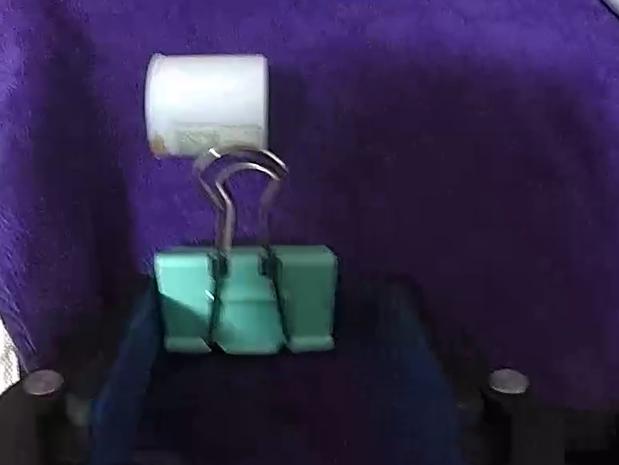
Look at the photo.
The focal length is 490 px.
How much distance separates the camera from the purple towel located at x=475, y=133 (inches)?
The depth is 5.9 inches.
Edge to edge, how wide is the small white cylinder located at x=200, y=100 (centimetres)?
3.2 centimetres or so.
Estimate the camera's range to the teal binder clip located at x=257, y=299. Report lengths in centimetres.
The depth is 11.1 centimetres.
